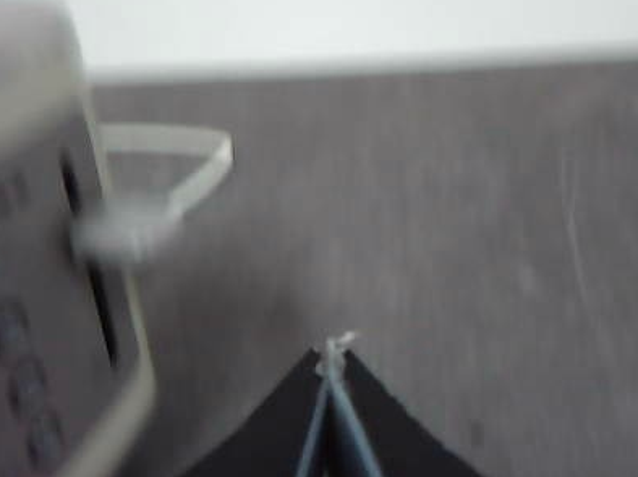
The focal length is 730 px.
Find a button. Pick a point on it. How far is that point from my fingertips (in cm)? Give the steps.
Where the fingertips would meet: pixel (341, 363), depth ~ 13.4 cm
Button: pixel (42, 434), depth ~ 21.6 cm
Ahead = object depth - fingertip depth = 21.6 - 13.4 = 8.2 cm
Right of the fingertips ~ -8.8 cm
Down from the fingertips ~ 3.6 cm
Distance = sqrt(ahead**2 + right**2 + down**2) = sqrt(8.2**2 + (-8.8)**2 + 3.6**2) = 12.6 cm
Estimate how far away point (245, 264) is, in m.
0.43
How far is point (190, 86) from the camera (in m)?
0.73
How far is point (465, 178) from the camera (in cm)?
51.4
